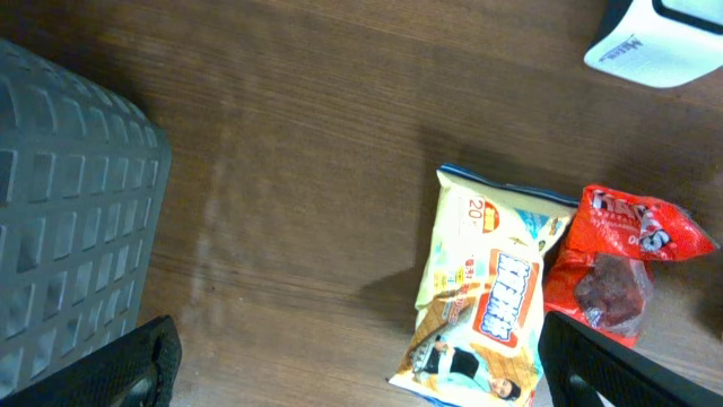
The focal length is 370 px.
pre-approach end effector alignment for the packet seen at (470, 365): Right: 9.3 cm, down: 19.0 cm
